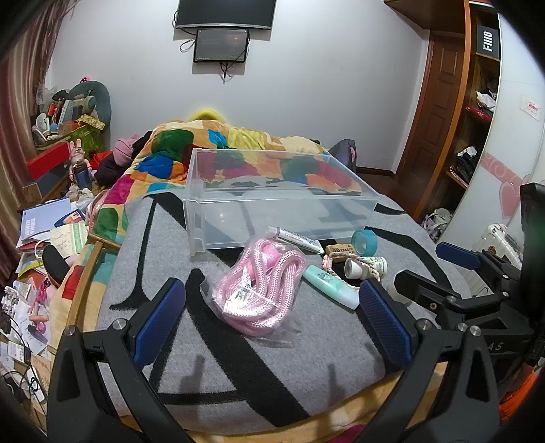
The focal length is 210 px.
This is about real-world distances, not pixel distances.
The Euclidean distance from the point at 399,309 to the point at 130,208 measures 406 mm.
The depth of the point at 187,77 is 1254 mm.
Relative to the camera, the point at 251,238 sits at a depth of 246 mm.
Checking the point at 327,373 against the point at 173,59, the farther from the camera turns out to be the point at 173,59.
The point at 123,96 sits 1148 mm from the camera.
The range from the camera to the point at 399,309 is 71 mm.
